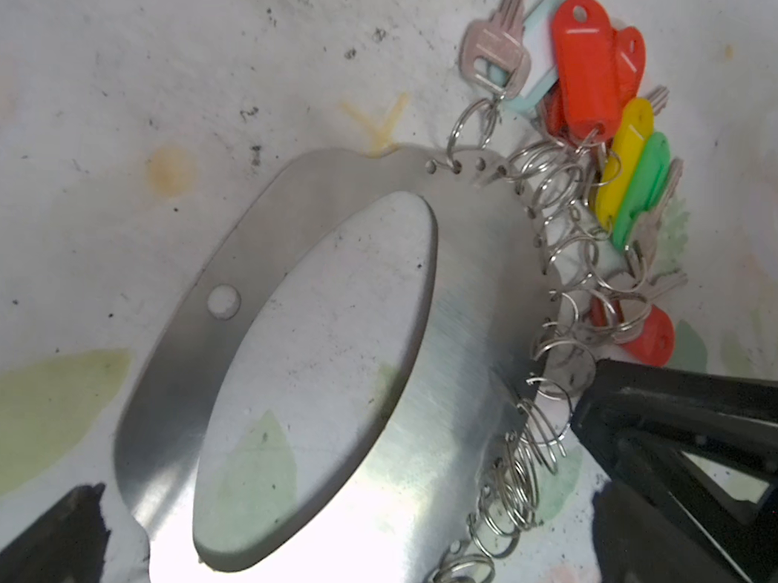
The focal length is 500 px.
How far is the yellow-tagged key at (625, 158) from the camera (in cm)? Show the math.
Real size ≈ 4.9 cm
Edges: (603, 227), (645, 98)
Apparent size = √((645 − 603)² + (227 − 98)²) = 136 px
Distance from the camera = focal length × real size ÷ apparent size = 500 × 4.9 ÷ 136 = 18.0 cm
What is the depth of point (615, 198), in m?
0.187
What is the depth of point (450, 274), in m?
0.167
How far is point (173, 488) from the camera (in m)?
0.134
